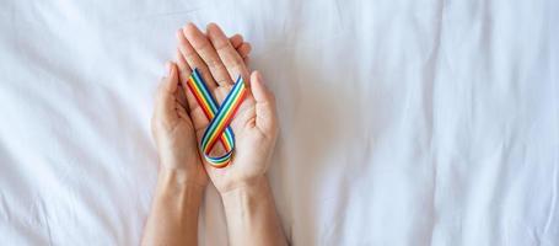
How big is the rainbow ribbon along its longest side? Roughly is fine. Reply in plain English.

At its longest, the rainbow ribbon measures roughly 11 cm.

